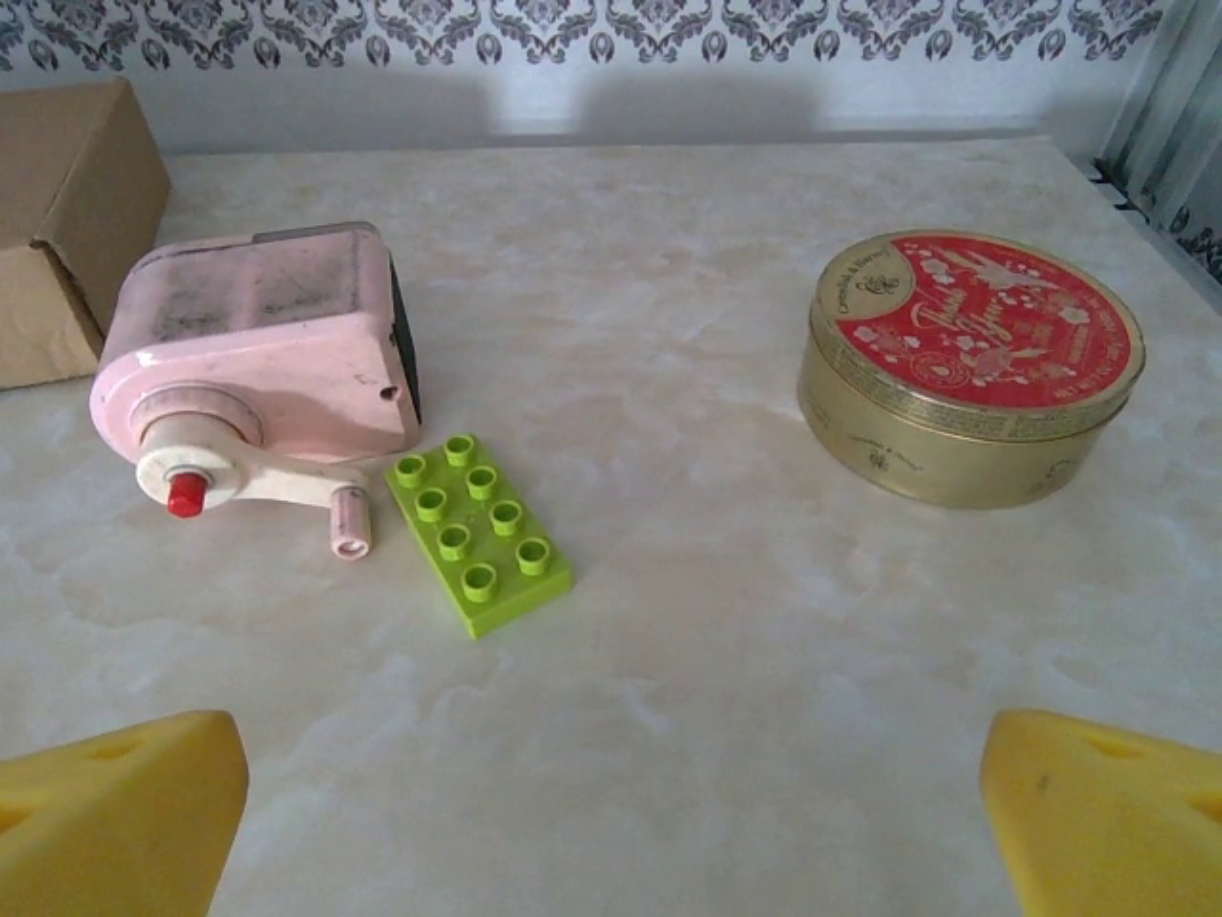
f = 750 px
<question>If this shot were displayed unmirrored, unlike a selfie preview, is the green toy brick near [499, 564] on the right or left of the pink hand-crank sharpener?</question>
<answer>right</answer>
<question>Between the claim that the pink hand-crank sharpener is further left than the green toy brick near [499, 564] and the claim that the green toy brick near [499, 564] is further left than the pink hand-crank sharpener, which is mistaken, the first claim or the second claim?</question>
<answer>the second claim</answer>
